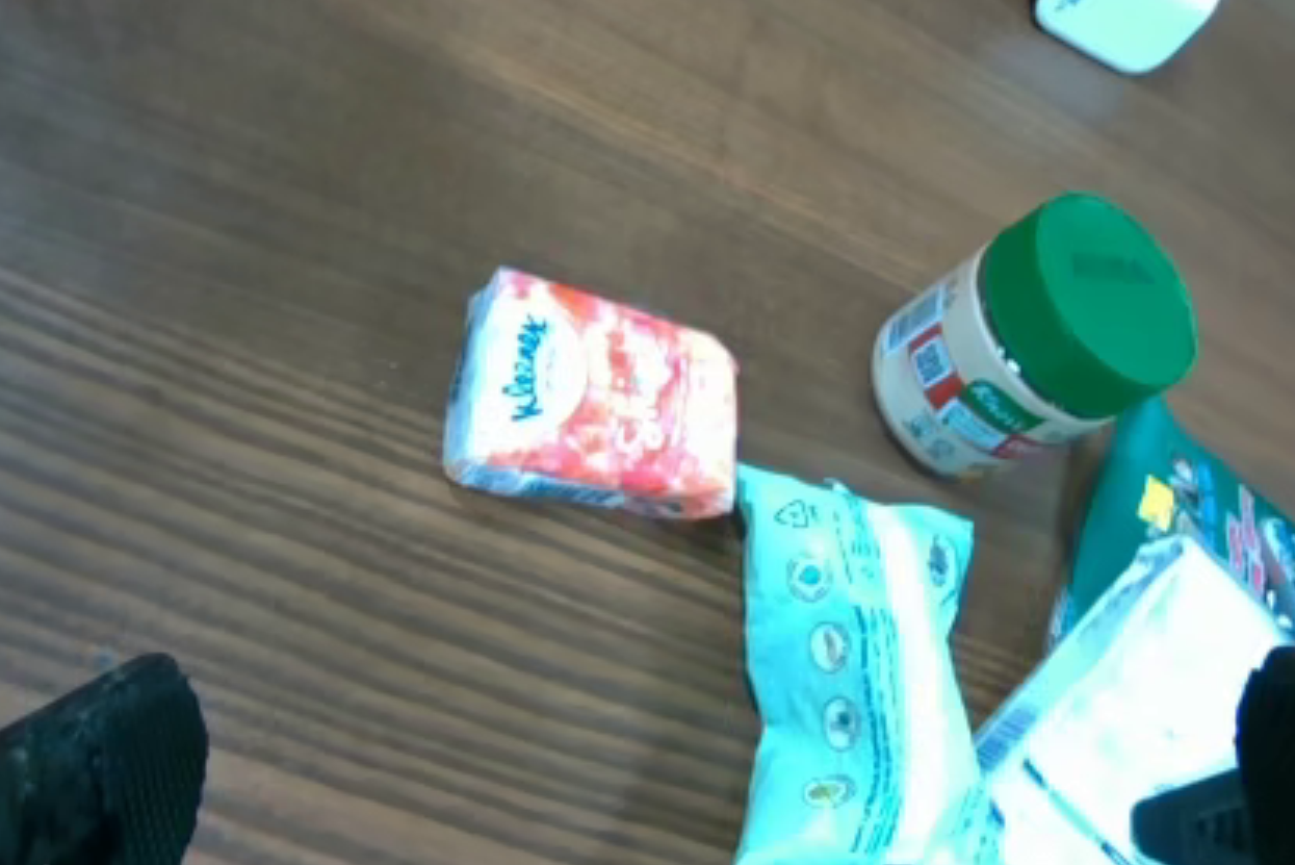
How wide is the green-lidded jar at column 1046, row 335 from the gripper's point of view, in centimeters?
About 6.1 centimeters.
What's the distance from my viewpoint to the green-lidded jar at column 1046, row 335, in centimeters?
About 28.4 centimeters.
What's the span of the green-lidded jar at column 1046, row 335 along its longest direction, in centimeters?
About 9.9 centimeters.
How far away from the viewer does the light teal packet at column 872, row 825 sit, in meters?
About 0.237 meters.
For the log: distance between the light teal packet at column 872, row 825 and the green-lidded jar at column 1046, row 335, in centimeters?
About 13.7 centimeters.
